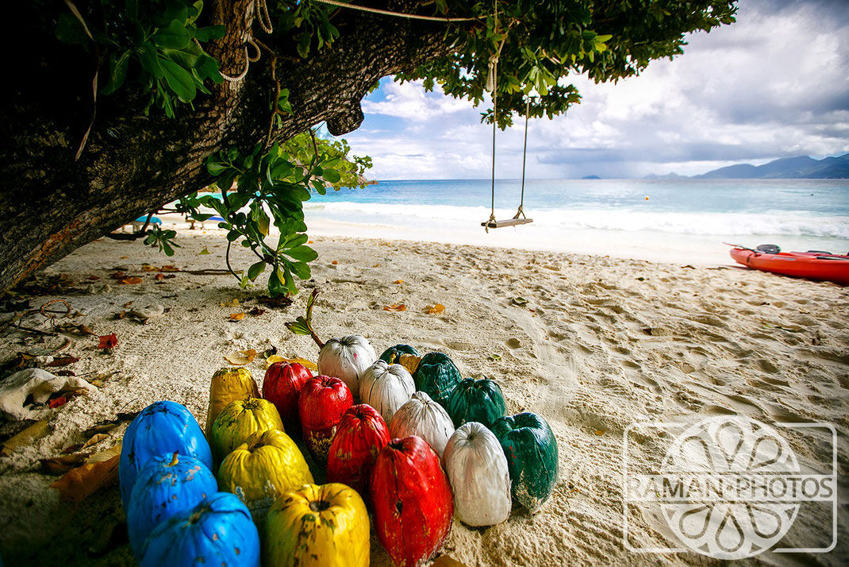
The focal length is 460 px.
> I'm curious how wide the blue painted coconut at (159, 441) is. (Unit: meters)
approx. 0.210 m
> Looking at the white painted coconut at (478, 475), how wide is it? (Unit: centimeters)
approx. 14.3 cm
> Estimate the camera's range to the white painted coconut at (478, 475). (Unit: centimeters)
approx. 109.0 cm
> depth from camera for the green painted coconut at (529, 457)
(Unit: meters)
approx. 1.160 m
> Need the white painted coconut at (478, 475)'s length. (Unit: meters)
approx. 0.253 m
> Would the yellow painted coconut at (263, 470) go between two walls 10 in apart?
yes
